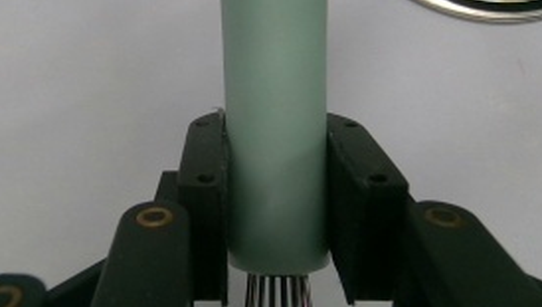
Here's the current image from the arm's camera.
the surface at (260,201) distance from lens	4 inches.
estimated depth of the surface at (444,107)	7 inches.
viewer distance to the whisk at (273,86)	3 inches.
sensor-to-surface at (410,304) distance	3 inches.
